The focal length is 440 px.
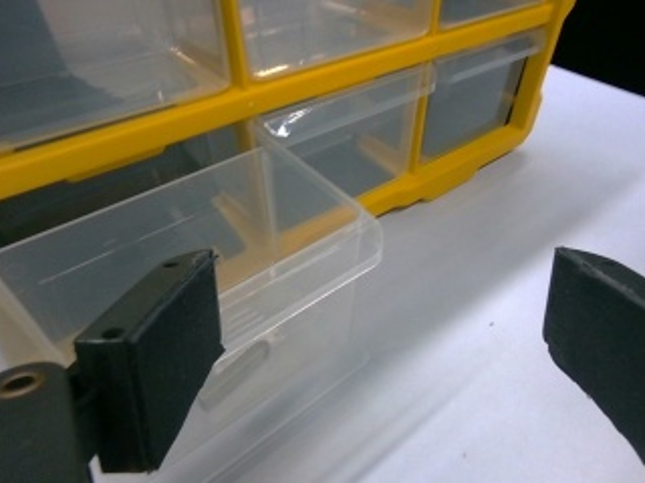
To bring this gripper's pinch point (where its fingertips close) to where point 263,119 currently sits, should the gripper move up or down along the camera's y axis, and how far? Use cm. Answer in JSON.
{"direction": "up", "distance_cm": 6.5}

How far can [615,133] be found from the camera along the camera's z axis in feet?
1.30

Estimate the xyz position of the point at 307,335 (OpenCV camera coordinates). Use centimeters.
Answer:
(-0.7, 4.6, 21.5)

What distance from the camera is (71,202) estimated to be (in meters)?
0.19

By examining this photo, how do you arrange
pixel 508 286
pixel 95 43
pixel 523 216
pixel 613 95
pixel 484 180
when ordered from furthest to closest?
pixel 613 95, pixel 484 180, pixel 523 216, pixel 508 286, pixel 95 43

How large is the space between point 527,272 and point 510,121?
0.503 ft

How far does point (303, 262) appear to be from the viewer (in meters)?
0.14

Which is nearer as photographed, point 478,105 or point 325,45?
point 325,45

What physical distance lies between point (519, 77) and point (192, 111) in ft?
0.86

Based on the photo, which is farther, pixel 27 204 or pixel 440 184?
pixel 440 184

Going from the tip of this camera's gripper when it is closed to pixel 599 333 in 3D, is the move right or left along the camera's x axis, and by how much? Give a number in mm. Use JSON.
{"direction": "right", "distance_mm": 36}

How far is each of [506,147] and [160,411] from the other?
0.35m

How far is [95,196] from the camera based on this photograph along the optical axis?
0.628 feet

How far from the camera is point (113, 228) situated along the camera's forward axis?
183mm

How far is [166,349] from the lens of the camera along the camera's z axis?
0.07 meters

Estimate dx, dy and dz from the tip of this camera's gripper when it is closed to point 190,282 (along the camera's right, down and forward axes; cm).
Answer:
(-4.1, 0.0, -2.9)

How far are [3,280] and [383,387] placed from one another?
16.6cm

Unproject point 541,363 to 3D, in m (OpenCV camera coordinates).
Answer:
(0.117, 0.065, 0.226)

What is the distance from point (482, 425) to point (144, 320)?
18.5 centimetres

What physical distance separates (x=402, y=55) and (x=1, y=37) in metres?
0.18

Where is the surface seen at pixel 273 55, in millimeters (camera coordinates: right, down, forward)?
(-22, -84, 199)

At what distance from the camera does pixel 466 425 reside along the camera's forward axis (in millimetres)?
203

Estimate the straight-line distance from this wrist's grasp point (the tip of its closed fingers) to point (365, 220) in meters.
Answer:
0.04

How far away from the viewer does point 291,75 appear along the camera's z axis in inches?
8.25

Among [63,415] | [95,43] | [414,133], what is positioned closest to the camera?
[63,415]

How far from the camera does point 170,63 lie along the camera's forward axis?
0.18m

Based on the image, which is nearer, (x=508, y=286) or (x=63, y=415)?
(x=63, y=415)
